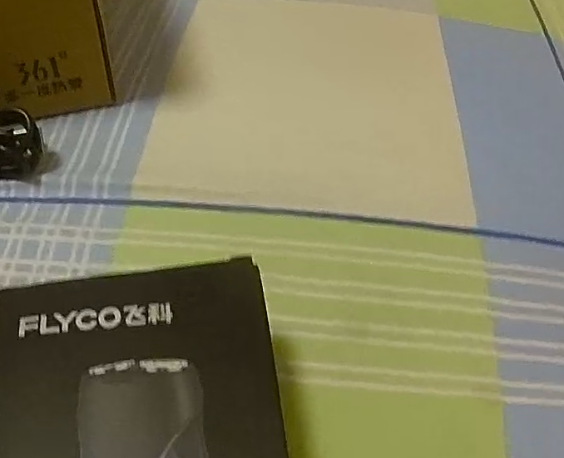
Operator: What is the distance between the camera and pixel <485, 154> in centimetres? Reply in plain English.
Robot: Looks like 28.5 centimeters.
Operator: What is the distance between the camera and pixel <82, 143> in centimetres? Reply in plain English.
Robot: Looks like 27.3 centimeters.
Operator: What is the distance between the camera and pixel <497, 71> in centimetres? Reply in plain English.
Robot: Looks like 33.1 centimeters.
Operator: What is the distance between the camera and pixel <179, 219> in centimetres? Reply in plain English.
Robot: Looks like 24.6 centimeters.
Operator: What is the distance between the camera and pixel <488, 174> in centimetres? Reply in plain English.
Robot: Looks like 27.5 centimeters.
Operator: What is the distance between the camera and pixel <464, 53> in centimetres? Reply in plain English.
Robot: Looks like 33.9 centimeters.
